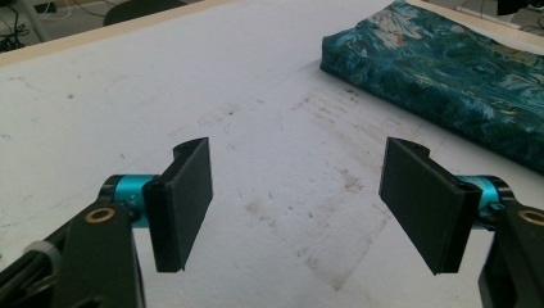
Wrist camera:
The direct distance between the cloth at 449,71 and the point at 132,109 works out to 12.9 inches.
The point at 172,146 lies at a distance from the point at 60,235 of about 6.1 inches.
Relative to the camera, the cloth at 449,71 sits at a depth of 11.9 inches.
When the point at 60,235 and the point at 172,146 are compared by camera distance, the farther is the point at 172,146.
